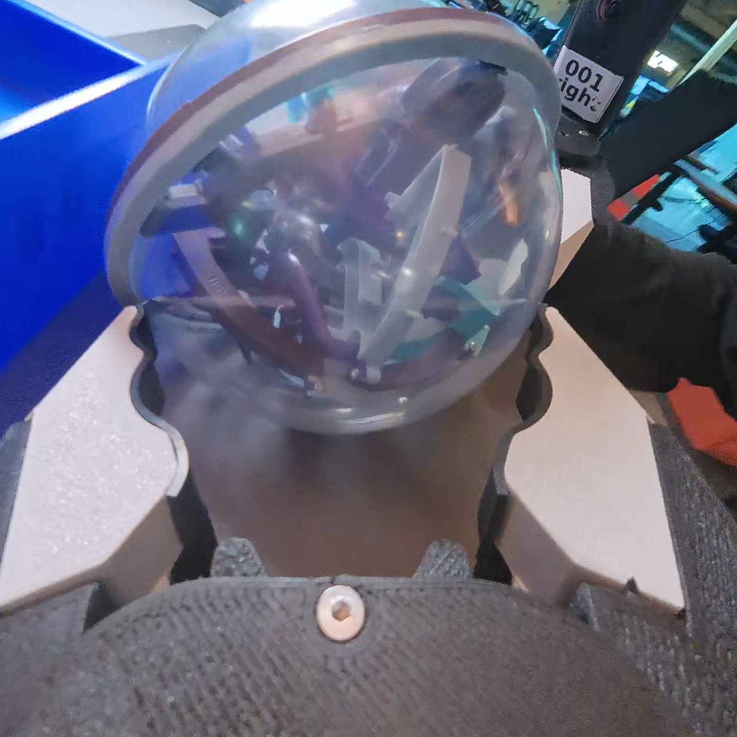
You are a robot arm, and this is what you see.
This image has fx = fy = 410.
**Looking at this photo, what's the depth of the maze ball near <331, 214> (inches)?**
roughly 4 in

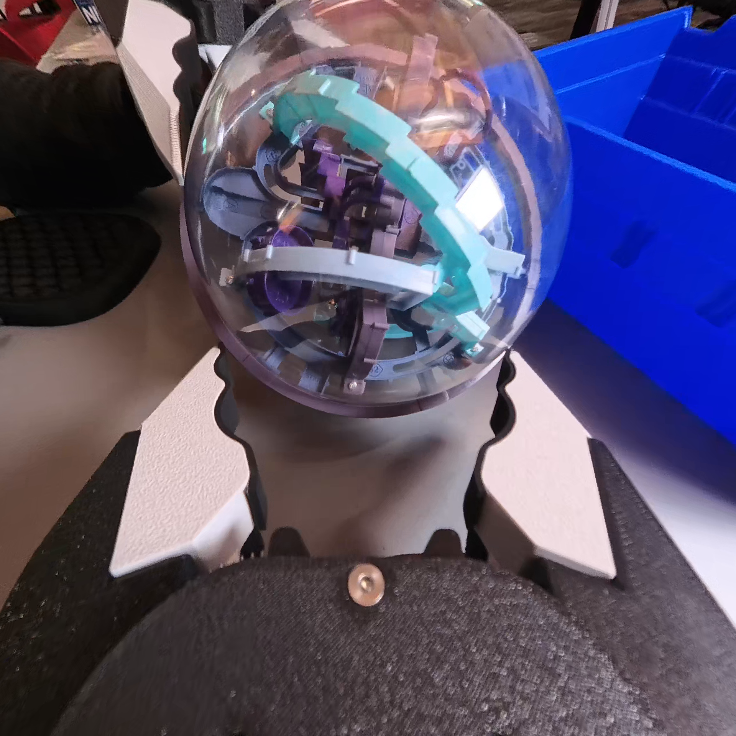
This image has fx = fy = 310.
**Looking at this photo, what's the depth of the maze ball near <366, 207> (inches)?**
roughly 3 in

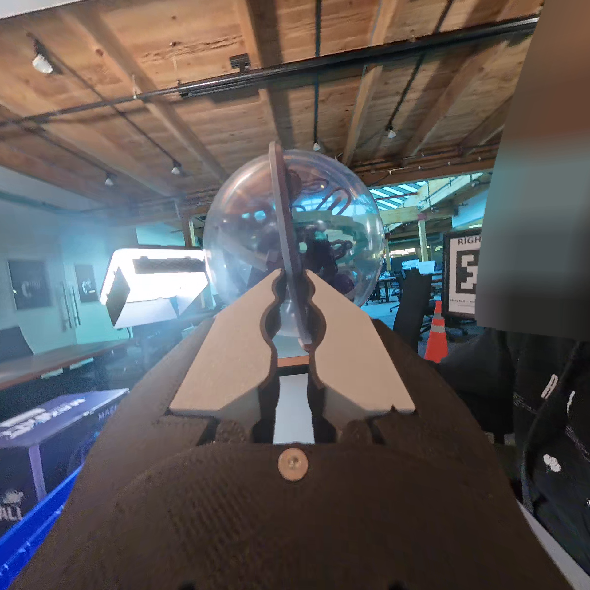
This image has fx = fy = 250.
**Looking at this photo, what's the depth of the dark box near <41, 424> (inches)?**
roughly 16 in

